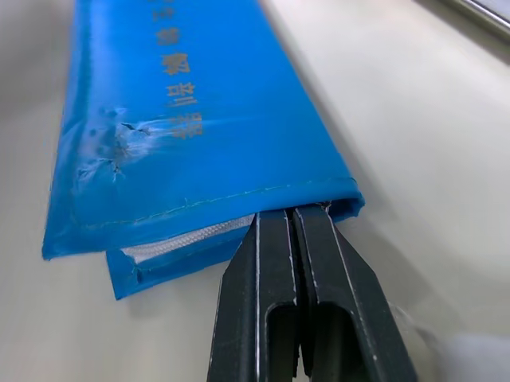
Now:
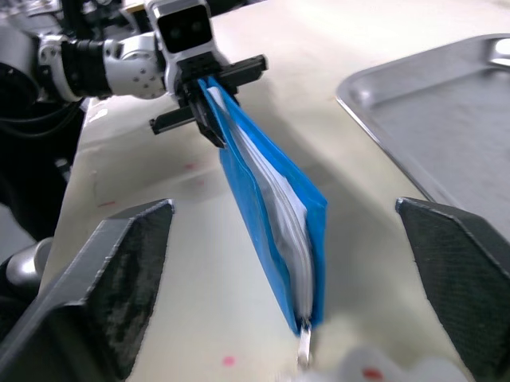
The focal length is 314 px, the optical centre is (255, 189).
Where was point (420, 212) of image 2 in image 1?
on the gripper
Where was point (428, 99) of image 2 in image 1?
out of view
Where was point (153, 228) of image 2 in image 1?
on the gripper
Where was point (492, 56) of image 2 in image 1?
out of view
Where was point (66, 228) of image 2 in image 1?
out of view
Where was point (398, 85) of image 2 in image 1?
out of view
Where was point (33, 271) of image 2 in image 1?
out of view
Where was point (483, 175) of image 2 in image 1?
out of view
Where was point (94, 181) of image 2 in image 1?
out of view
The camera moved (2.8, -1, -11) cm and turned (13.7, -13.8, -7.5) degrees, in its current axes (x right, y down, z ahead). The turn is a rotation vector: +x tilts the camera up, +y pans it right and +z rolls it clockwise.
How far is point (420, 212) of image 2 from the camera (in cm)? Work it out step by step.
In image 1: it moves with the camera, so can't triangulate
Depth ≈ 8.9 cm
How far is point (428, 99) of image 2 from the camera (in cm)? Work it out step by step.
In image 1: out of view, so can't triangulate
Depth ≈ 30.1 cm
